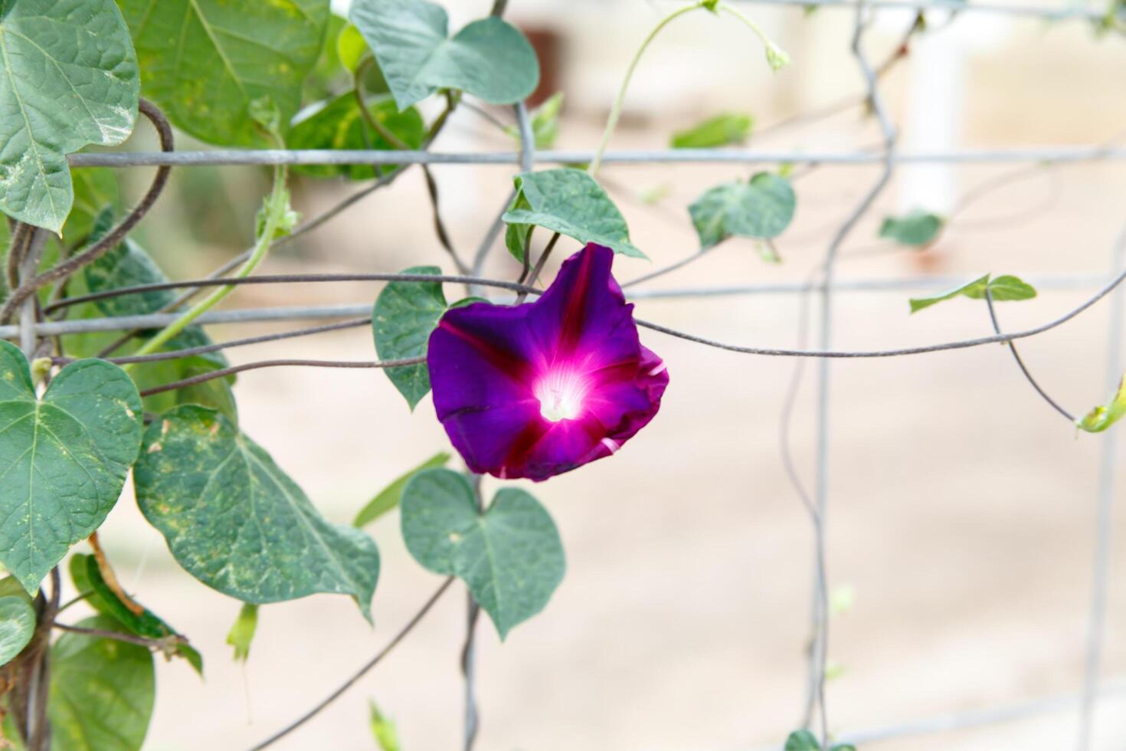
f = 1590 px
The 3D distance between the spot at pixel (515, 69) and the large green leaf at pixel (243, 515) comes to 165 mm.
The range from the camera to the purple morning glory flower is 441 mm.
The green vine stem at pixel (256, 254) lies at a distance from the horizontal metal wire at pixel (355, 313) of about 54 mm.
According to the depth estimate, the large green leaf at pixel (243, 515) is 466 mm from the camera.
